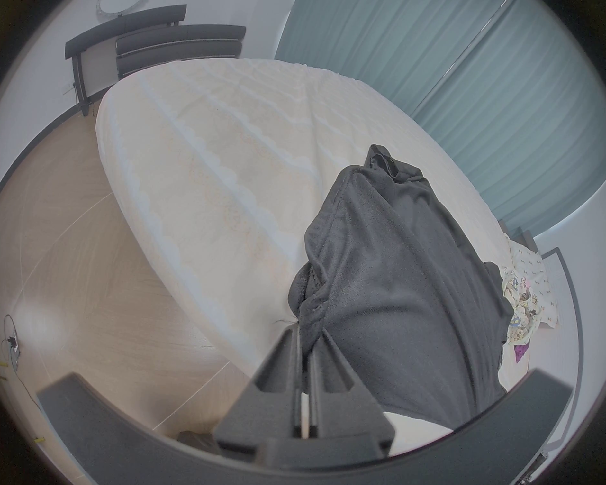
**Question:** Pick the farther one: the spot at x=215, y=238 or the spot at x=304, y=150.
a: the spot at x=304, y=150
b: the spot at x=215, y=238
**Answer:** a: the spot at x=304, y=150

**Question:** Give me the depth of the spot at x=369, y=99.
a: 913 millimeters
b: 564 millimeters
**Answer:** b: 564 millimeters

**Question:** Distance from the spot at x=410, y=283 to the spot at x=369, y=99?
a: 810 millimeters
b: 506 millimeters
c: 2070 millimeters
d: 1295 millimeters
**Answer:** a: 810 millimeters

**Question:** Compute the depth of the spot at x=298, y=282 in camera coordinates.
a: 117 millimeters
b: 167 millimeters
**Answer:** a: 117 millimeters

